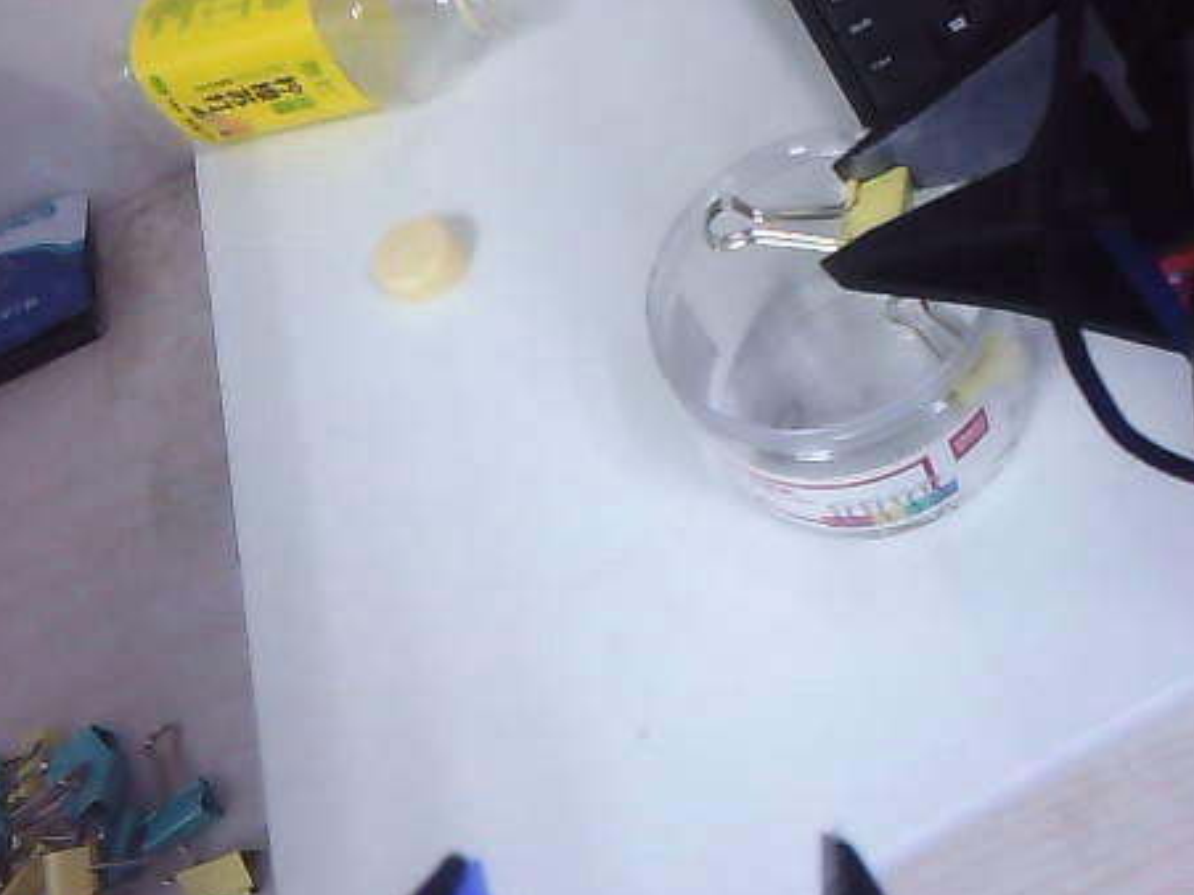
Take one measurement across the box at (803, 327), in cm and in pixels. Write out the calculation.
Physical size ≈ 11.6 cm
Edge pixels: (689, 206), (967, 500)
Apparent size = sqrt((967 - 689)^2 + (500 - 206)^2) = 405 px
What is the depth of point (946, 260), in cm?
25.3
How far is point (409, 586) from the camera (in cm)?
39.4
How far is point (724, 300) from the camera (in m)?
0.375
